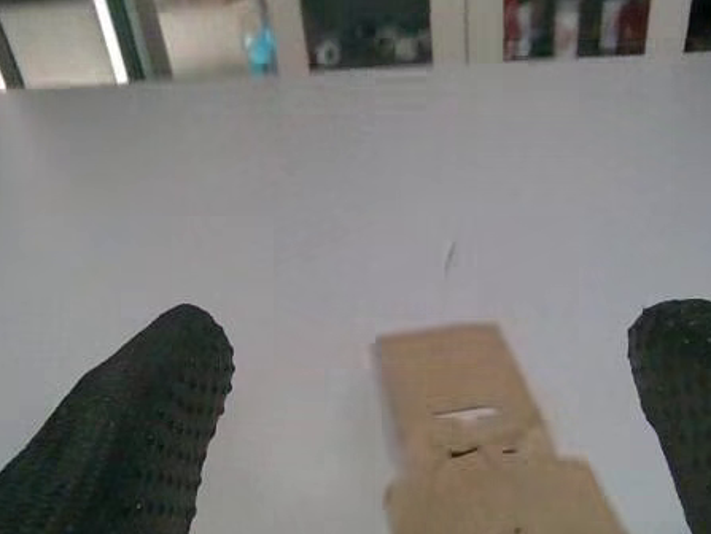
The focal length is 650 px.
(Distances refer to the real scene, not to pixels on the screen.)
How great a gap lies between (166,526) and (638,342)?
71 mm

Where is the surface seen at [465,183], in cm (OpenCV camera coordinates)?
(6.8, -5.1, 40.3)

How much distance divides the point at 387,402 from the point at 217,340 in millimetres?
137

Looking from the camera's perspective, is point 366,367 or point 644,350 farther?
point 366,367

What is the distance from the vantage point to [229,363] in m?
0.11

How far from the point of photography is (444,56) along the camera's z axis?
3.394 ft

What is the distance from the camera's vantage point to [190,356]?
0.09 m

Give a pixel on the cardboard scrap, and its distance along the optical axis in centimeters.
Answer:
(503, 499), 16.2 centimeters

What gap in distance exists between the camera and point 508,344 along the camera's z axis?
0.25 metres

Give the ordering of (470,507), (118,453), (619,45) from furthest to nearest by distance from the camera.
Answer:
(619,45) → (470,507) → (118,453)

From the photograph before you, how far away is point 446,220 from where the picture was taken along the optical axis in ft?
1.19

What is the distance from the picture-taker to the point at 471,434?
19.4 cm

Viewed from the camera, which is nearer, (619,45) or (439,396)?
(439,396)

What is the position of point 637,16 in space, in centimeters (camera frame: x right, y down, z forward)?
(42.6, -37.9, 97.7)

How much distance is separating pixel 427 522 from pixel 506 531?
0.02 meters

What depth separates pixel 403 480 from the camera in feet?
0.58

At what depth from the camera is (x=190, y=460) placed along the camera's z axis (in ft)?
0.28
